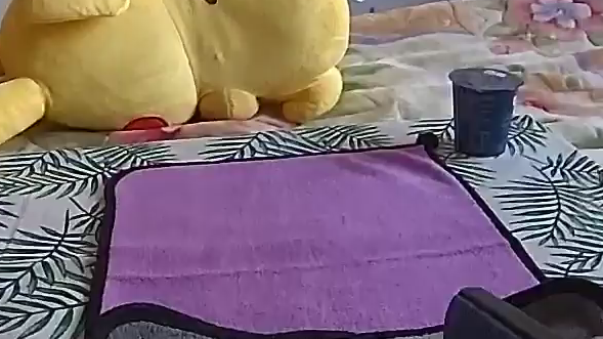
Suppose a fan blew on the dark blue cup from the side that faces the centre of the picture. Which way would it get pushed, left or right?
Right.
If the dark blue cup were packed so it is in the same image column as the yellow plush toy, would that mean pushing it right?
No.
